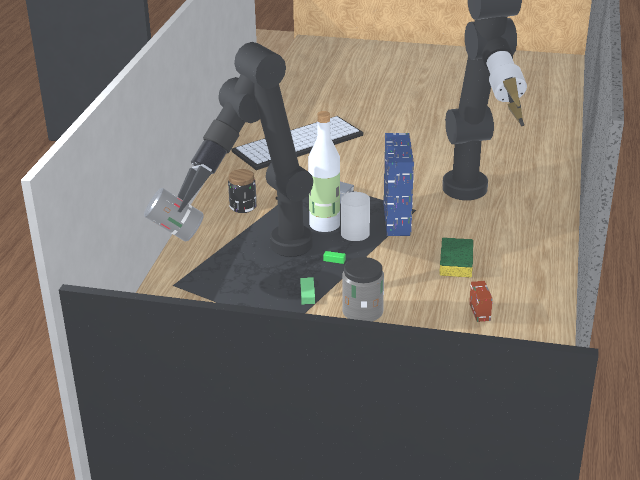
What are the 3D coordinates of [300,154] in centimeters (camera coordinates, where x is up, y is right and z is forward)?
(23.6, -5.4, 298.0)

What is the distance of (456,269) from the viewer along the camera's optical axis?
8.094ft

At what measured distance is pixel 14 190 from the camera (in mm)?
4171

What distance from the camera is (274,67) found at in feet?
7.468

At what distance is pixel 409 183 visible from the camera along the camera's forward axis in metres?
2.550

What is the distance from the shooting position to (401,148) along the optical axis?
258.1 cm

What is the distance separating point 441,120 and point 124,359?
1405 mm

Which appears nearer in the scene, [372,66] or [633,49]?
[372,66]

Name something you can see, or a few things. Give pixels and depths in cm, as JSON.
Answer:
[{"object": "sponge", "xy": [456, 257], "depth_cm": 248.6}, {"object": "jar", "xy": [242, 191], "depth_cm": 269.0}]

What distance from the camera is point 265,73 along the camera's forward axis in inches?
89.33

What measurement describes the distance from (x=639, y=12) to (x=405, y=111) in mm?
2974

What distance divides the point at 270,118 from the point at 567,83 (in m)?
1.361

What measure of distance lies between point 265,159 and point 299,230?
1.462ft

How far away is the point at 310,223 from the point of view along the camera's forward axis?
266.4 cm

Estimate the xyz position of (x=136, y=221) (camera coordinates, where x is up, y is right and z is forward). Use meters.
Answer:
(0.048, -0.481, 2.832)

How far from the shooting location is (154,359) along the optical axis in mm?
2101

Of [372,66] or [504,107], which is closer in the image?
[504,107]
